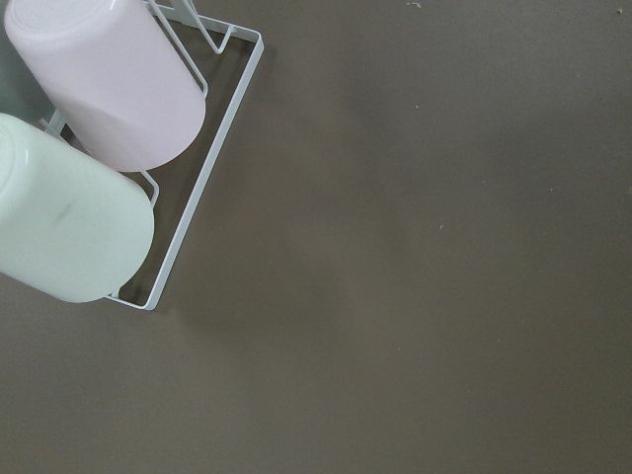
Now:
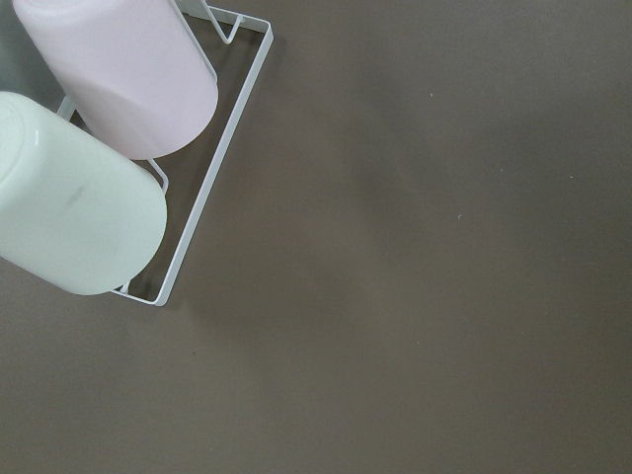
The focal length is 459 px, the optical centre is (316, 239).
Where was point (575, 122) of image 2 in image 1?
[556, 135]
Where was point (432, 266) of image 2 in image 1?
[413, 274]
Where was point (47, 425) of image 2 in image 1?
[40, 423]
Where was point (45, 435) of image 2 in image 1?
[38, 434]
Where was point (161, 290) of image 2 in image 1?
[150, 295]
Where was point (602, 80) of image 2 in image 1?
[584, 94]
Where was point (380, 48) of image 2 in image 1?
[368, 60]
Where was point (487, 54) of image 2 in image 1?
[472, 67]
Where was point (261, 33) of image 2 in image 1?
[252, 42]
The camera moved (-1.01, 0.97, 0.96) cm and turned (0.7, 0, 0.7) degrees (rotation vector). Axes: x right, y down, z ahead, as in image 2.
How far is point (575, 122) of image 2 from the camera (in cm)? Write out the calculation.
In image 1: (556, 135)
Lens distortion: small
With the camera's turn undone = (556, 135) rotated by (-0.7, 0, -0.7) degrees = (554, 138)
Shift in x = 554 - 575 = -21 px
Pixels from centre = 554 - 316 = 238 px
Depth = (focal length * move right - pixels from centre * move ahead) / shift = (459 * (-1.01) - 238 * 0.96) / (-21) = (-463.59 - 228.48) / (-21) = -692.07 / (-21) = 33.0 cm
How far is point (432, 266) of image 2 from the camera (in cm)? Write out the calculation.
In image 1: (413, 274)
Lens distortion: small
With the camera's turn undone = (413, 274) rotated by (-0.7, 0, -0.7) degrees = (414, 278)
Shift in x = 414 - 432 = -18 px
Pixels from centre = 414 - 316 = 98 px
Depth = (focal length * move right - pixels from centre * move ahead) / shift = (459 * (-1.01) - 98 * 0.96) / (-18) = (-463.59 - 94.08) / (-18) = -557.67 / (-18) = 31.0 cm
